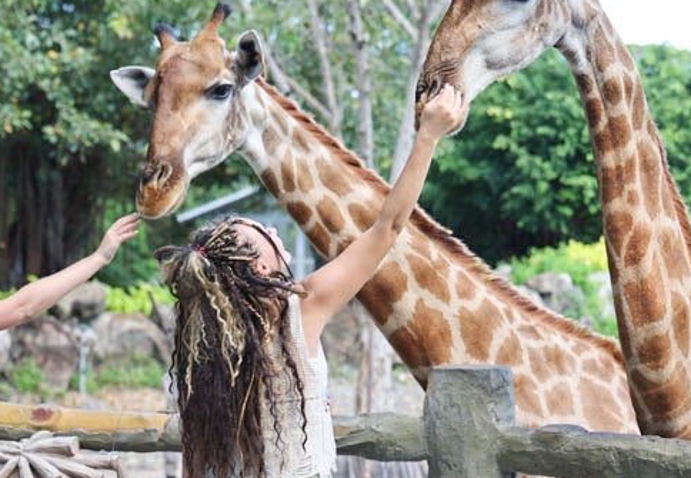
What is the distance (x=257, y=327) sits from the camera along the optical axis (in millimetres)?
2867

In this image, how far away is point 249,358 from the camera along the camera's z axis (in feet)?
9.36

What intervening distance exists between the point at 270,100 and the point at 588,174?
19631mm

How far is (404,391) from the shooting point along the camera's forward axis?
16.8 m

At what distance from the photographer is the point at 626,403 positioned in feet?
13.7

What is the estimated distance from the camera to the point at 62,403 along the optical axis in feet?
49.0

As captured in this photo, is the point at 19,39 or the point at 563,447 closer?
the point at 563,447

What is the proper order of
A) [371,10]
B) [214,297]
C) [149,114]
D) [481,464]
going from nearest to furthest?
[214,297]
[481,464]
[371,10]
[149,114]

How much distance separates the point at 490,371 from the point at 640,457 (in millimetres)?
495

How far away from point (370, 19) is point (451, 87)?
10.3 metres

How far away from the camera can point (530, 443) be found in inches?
133

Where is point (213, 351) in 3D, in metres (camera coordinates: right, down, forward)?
(-0.31, 0.26, 2.87)

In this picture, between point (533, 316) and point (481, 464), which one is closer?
point (481, 464)

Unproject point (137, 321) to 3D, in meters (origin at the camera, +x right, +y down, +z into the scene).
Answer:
(-2.91, 1.16, 17.21)

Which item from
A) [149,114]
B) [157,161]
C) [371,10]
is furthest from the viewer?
[149,114]

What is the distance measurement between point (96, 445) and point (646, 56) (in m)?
22.1

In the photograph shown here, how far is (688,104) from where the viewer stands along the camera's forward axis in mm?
24133

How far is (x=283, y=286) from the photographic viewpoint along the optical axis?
284 cm

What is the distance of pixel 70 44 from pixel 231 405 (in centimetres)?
1348

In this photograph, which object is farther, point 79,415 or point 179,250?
point 79,415

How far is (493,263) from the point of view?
26.7 meters

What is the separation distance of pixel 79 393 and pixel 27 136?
5779mm

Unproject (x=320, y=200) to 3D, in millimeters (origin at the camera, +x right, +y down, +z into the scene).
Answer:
(-86, -133, 4255)
